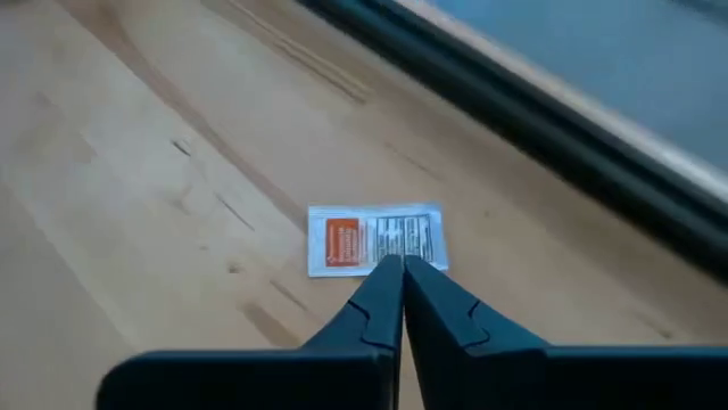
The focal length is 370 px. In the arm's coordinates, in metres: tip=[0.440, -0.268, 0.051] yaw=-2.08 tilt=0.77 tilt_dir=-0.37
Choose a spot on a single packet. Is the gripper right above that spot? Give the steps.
Single packet: at (375, 240)
Where the gripper would land: (412, 297)
Gap right in the picture ~ -0.015 m
Gap up in the picture ~ 0.025 m
Picture right, in the arm's axes = (cos(yaw), sin(yaw)) = (cos(-2.08), sin(-2.08)) = (-0.487, -0.873)
Picture up, in the arm's axes = (-sin(yaw), cos(yaw)) = (0.873, -0.487)
Move = gap right * picture right + gap up * picture up = -0.015 * (-0.487, -0.873) + 0.025 * (0.873, -0.487) = (0.029, 0.001) m
Target = tip + move = (0.440, -0.268) + (0.029, 0.001) = (0.469, -0.267) m
Distance to move = sqrt(0.029**2 + 0.001**2) = 0.029 m
Lined up (within 0.02 m)? 0.029 >= 0.02, so no
